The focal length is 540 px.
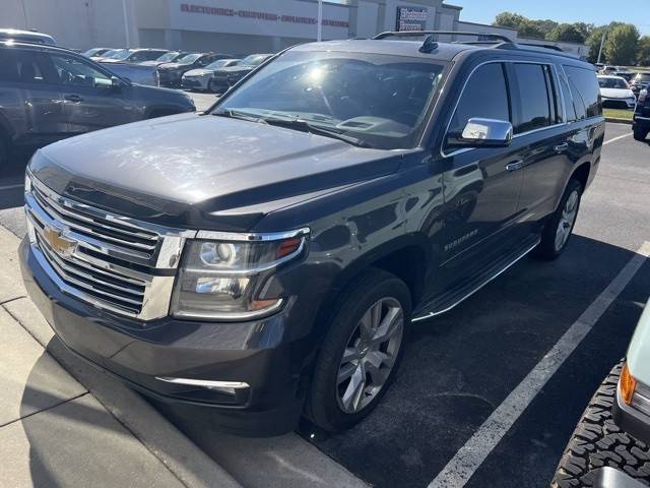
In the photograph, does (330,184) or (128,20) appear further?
(128,20)

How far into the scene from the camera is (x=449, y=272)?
3.48m

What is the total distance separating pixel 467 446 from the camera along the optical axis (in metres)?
2.81

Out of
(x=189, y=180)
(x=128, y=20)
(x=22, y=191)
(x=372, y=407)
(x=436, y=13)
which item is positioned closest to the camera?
(x=189, y=180)

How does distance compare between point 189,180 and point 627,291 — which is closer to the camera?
point 189,180

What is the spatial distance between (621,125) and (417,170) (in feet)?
62.3

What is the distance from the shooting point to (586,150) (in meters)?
5.48

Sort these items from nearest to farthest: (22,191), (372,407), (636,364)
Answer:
1. (636,364)
2. (372,407)
3. (22,191)

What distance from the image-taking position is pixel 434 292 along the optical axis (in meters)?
3.41

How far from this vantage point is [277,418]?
2355mm

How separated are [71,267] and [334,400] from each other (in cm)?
138

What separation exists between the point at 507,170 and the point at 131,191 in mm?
2633

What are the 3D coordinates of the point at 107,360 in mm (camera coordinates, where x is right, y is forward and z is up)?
(-966, 2398, -516)

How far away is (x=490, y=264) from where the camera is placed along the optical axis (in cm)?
410

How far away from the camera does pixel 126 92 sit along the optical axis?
8.37 metres

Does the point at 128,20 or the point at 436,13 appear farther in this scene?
the point at 436,13

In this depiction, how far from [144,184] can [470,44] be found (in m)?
2.76

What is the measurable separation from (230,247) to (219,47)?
47.6 m

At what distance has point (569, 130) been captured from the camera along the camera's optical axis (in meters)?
4.94

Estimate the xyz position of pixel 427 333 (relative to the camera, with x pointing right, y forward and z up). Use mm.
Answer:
(740, 3918, -651)

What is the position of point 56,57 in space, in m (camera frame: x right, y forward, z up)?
(-3.86, 7.77, 2.68)

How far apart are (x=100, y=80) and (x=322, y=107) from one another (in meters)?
5.93

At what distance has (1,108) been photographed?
7.08 metres
